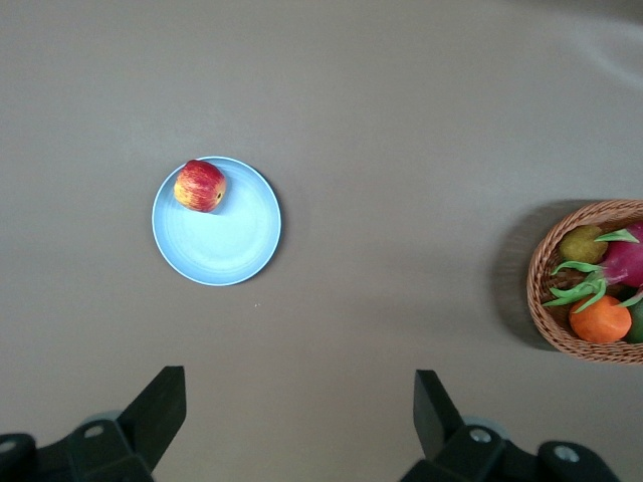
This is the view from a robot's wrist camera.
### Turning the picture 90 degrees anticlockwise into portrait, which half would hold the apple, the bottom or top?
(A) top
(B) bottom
(B)

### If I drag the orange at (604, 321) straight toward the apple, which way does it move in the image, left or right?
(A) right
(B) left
(B)

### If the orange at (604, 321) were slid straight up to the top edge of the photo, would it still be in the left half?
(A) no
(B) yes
(A)

